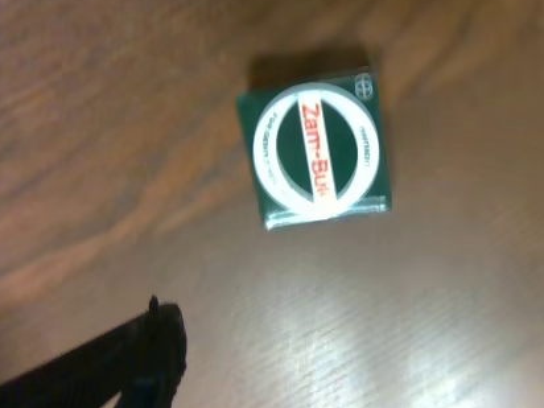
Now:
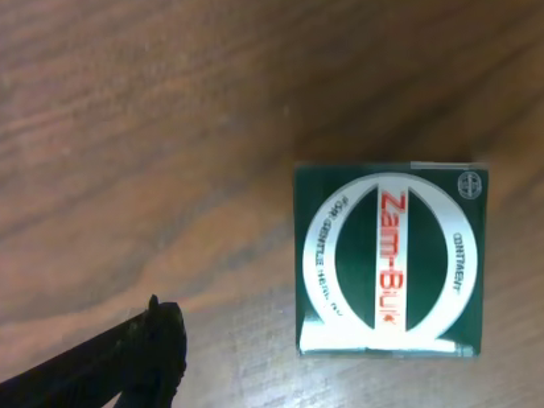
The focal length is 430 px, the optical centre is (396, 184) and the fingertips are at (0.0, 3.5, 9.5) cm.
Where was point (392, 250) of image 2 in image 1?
[316, 145]
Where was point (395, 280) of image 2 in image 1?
[322, 166]
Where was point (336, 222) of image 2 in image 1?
[272, 132]
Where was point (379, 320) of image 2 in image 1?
[316, 196]
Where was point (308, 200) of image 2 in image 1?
[249, 120]
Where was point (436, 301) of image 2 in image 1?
[354, 175]
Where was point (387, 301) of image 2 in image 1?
[320, 182]
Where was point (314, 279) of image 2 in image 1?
[266, 175]
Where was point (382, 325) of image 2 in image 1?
[319, 199]
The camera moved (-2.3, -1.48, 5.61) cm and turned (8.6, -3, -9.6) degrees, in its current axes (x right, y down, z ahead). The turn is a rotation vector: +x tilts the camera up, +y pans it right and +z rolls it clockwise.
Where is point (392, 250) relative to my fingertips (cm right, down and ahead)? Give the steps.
Match in image 1: (316, 145)
Lens distortion: small
Without the rotation = (316, 145) rotated by (-8.6, 3, 9.6) degrees = (341, 199)
Shift in x = 341 - 392 = -51 px
Pixels from centre = 341 - 396 = -55 px
Depth = (focal length * move right - pixels from centre * move ahead) / shift = (430 * (-2.3) - (-55) * 5.61) / (-51) = (-989 - (-308.55)) / (-51) = -680.45 / (-51) = 13.3 cm
Right of the camera = (x - centre x) * depth / focal length = (392 - 396) * 13.3 / 430 = -0.1 cm
Down from the camera = (y - centre y) * depth / focal length = (250 - 184) * 13.3 / 430 = 2.0 cm
From the fingertips = (right, down, depth) - fingertips = (-0.1, 2.0, 13.3) - (0.0, 3.5, 9.5) = (-0.1, -1.5, 3.8) cm
Would closing now pinch that exact spot? no
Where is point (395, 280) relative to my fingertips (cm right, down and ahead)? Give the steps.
Match in image 1: (322, 166)
Lens distortion: small
Without the rotation = (322, 166) rotated by (-8.6, 3, 9.6) degrees = (343, 220)
Shift in y = 220 - 280 = -60 px
Pixels from centre = 220 - 184 = 36 px
Depth = (focal length * move down - pixels from centre * move ahead) / shift = (430 * (-1.48) - 36 * 5.61) / (-60) = (-636.4 - 201.96) / (-60) = -838.36 / (-60) = 14.0 cm
Right of the camera = (x - centre x) * depth / focal length = (395 - 396) * 14.0 / 430 = 0.0 cm
Down from the camera = (y - centre y) * depth / focal length = (280 - 184) * 14.0 / 430 = 3.1 cm
From the fingertips = (right, down, depth) - fingertips = (0.0, 3.1, 14.0) - (0.0, 3.5, 9.5) = (0.0, -0.4, 4.5) cm
Would closing now pinch that exact spot? no
